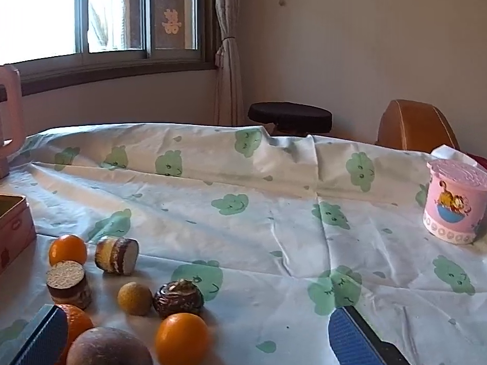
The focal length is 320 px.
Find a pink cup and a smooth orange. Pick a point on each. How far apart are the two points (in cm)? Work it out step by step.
Pink cup: pixel (461, 189), depth ≈ 26.9 cm
Smooth orange: pixel (183, 338), depth ≈ 17.8 cm
Difference in the image plane ≈ 32.8 cm
Depth difference = 26.9 − 17.8 = 9.1 cm
Total distance = √(difference in the image plane² + depth difference²) = √(32.8² + 9.1²) = 34.0 cm
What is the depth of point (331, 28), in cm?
193.8
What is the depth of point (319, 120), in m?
1.891
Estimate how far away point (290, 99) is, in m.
2.358
